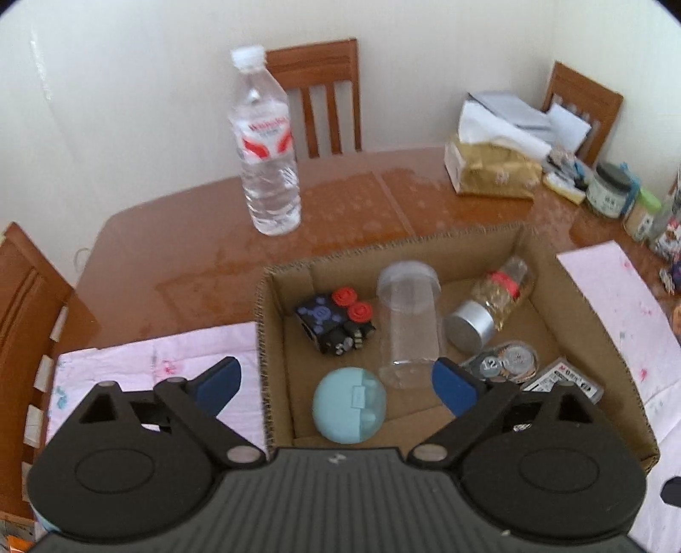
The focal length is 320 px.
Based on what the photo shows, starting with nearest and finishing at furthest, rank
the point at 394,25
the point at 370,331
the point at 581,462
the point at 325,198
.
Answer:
the point at 581,462, the point at 370,331, the point at 325,198, the point at 394,25

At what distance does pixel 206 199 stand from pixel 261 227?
0.15 metres

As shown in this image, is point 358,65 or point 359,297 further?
point 358,65

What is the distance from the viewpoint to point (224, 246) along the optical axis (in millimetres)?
377

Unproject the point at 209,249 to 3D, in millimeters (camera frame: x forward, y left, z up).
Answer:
(376, 160, 46)

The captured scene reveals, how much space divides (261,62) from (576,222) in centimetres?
46.5

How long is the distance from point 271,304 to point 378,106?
107.4 centimetres

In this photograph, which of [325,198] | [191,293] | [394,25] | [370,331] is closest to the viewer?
[370,331]

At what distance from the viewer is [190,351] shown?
27.6 cm

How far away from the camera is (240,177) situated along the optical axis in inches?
19.06

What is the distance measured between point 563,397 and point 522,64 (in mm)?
1509

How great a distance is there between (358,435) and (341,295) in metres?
0.11

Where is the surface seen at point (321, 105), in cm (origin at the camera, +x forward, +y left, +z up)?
(95.6, 5.3, 61.4)

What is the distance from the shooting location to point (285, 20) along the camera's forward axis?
73.8 cm

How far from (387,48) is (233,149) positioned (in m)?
0.67

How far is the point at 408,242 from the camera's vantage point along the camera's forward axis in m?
0.25

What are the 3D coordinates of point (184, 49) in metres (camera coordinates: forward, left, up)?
(0.721, 0.491, 0.762)

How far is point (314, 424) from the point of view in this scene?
0.22m

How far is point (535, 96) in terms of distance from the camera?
3.494 feet

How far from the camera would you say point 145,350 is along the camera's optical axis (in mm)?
278

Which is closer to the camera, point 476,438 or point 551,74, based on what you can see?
point 476,438

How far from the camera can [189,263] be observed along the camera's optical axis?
362mm

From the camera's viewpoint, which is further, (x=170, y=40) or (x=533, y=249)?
(x=170, y=40)
